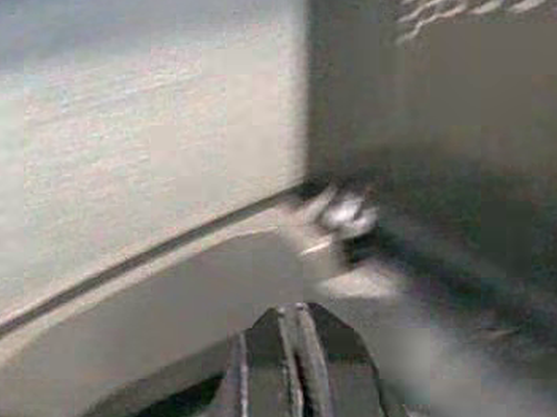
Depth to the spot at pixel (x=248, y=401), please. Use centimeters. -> 8.0 centimeters
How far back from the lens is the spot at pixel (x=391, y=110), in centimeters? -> 35.6 centimeters
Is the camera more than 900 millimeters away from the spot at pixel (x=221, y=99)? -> No
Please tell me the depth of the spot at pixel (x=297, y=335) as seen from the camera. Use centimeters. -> 9.4 centimeters
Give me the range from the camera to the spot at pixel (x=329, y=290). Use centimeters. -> 37.1 centimeters
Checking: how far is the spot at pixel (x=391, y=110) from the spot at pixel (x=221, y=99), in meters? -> 0.222 meters
